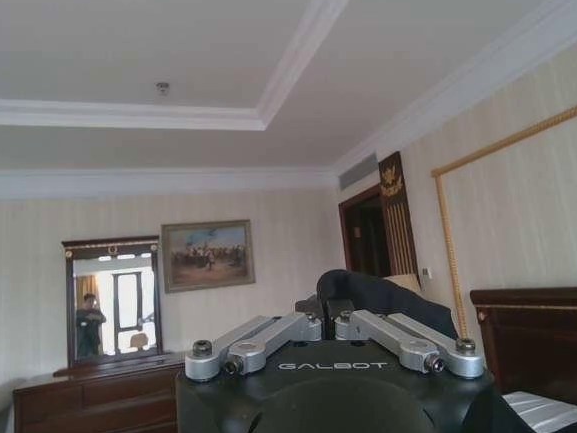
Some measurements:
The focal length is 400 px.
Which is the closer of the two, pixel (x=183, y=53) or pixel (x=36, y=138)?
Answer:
pixel (x=183, y=53)
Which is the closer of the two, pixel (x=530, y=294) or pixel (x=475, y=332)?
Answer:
pixel (x=530, y=294)
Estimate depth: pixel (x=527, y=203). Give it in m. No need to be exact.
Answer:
2.0
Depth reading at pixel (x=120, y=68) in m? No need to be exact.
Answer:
2.2
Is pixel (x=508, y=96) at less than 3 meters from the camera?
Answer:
Yes.
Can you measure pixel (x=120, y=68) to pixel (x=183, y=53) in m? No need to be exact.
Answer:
0.4
